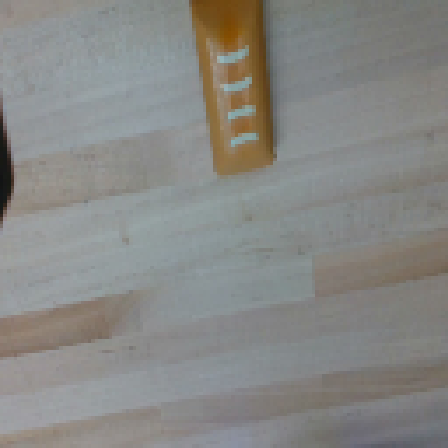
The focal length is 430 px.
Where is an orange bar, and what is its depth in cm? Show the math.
Position in the image: (232, 92)
Edges: (203, 88), (266, 81)
Apparent size = sqrt((266 - 203)^2 + (88 - 81)^2) = 63 px
Real size: about 4.4 cm
Distance from the camera = focal length * real size / apparent size = 430 * 4.4 / 63 = 30.0 cm
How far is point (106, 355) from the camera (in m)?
0.413
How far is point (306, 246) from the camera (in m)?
0.372
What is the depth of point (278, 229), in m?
0.366
